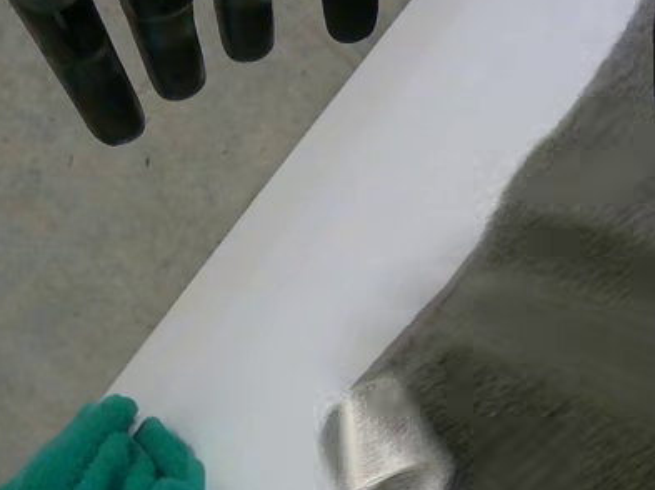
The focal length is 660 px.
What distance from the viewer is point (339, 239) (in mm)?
399

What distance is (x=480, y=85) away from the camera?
1.226 ft

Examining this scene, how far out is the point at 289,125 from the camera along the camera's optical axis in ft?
2.165

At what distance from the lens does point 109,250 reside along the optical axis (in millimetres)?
630

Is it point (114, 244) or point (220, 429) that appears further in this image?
point (114, 244)

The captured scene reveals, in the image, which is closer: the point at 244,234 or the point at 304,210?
the point at 304,210

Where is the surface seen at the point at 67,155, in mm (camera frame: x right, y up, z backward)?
(-231, 79, -605)

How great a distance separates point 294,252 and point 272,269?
0.026m

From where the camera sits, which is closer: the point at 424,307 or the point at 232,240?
the point at 424,307

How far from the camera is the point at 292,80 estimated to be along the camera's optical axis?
65.4 cm

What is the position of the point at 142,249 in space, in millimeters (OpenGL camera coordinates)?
(-176, -5, -638)

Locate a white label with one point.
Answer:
(380, 444)

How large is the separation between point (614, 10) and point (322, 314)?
0.205m

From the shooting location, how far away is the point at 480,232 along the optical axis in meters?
0.275

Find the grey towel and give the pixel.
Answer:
(634, 469)

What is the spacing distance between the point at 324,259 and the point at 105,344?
13.28 inches

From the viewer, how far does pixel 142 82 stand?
60.9cm

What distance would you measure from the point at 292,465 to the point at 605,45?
231 mm

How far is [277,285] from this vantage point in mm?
433
